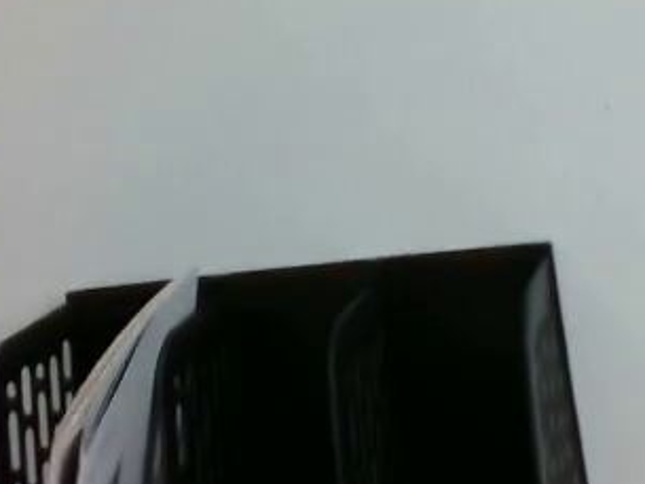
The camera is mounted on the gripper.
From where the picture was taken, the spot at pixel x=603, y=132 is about 23.9 inches away.
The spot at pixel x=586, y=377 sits 24.5 inches from the camera.
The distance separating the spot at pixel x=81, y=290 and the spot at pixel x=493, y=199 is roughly 8.5 inches.
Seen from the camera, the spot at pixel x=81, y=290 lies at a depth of 26.0 inches.
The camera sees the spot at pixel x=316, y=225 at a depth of 25.4 inches.
